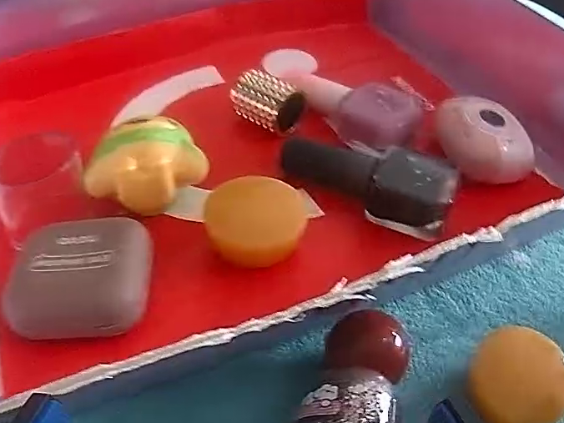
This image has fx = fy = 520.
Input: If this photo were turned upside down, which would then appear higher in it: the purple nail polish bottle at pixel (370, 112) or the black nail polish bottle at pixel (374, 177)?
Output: the black nail polish bottle
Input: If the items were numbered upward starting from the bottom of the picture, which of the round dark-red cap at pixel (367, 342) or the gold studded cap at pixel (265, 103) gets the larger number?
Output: the gold studded cap
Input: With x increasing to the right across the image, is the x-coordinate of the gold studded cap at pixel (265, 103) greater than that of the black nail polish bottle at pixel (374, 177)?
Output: no
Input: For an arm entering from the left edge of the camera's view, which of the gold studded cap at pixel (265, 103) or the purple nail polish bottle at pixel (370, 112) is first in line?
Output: the gold studded cap
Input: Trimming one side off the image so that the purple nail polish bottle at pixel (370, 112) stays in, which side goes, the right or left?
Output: left
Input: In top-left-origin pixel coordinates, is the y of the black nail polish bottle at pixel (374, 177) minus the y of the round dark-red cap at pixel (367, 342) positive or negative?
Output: negative
